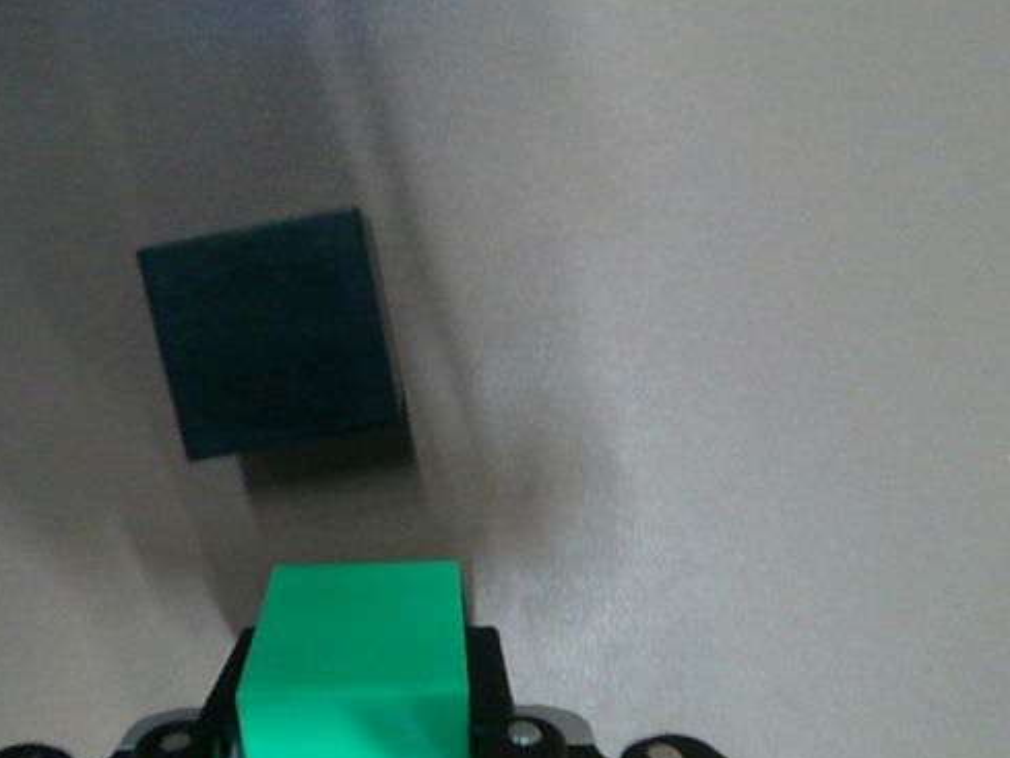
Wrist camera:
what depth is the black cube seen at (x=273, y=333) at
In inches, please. about 4.5 inches
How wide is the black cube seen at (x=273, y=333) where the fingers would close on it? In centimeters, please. about 3.2 centimeters
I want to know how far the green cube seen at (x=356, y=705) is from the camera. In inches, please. about 4.7 inches
